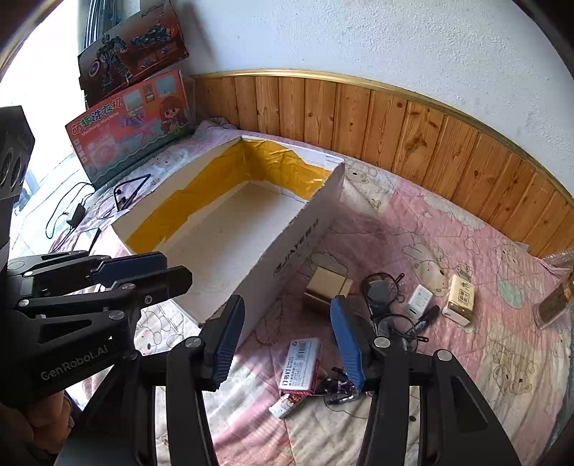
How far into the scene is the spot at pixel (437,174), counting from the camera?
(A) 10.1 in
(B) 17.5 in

B

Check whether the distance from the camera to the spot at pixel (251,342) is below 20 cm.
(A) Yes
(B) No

B

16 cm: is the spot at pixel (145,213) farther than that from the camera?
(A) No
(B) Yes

B

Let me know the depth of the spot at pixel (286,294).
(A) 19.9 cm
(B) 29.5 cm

B

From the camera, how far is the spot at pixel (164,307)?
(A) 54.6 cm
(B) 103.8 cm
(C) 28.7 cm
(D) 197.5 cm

C

